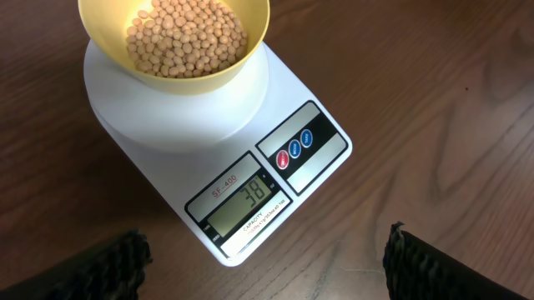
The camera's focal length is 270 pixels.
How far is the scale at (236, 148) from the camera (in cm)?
22.8
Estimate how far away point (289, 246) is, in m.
0.225
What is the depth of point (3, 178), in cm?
20.5
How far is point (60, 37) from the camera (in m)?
0.241
